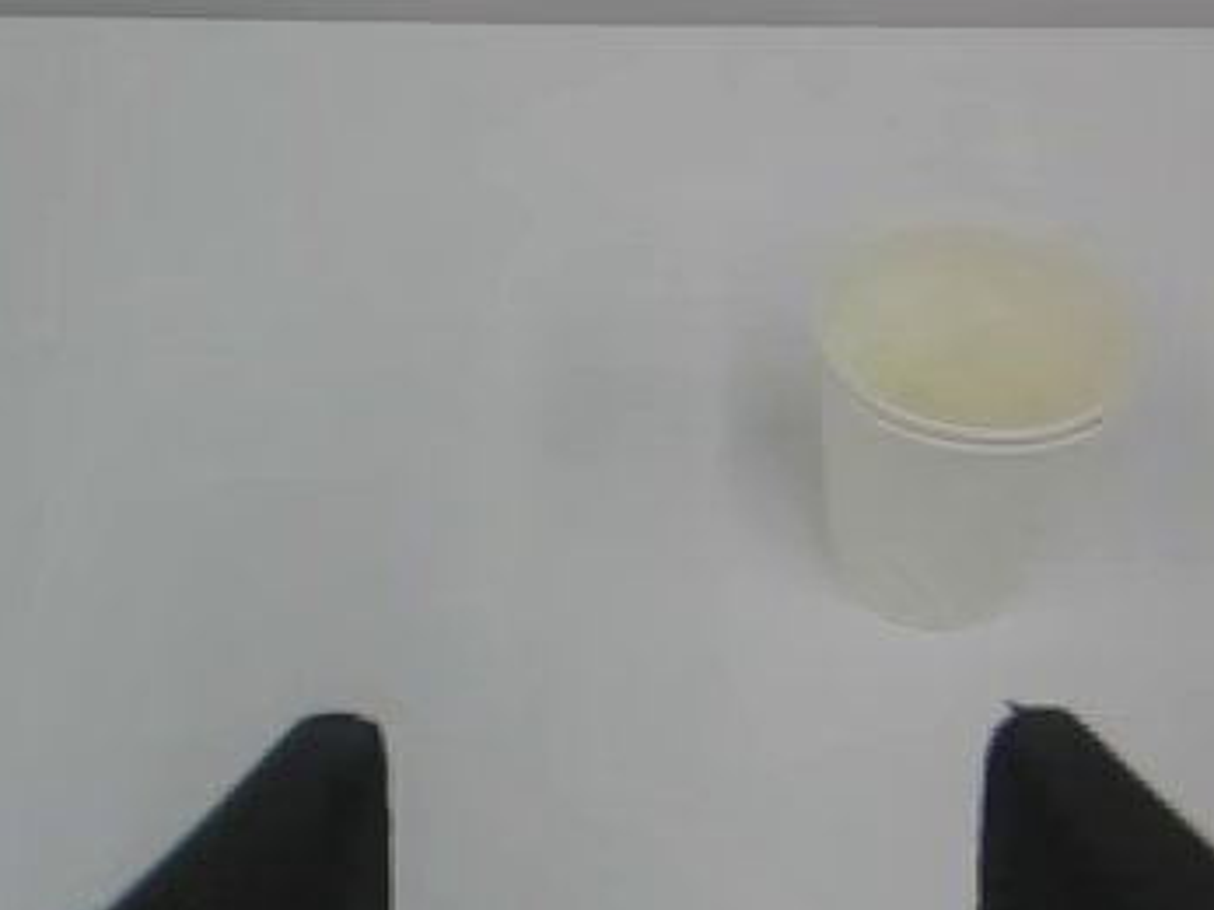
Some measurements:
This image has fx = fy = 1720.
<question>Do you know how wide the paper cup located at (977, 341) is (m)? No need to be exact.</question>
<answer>0.06</answer>
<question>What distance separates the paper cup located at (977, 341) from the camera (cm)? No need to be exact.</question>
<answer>41</answer>
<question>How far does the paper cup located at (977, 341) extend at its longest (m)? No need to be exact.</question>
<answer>0.09</answer>
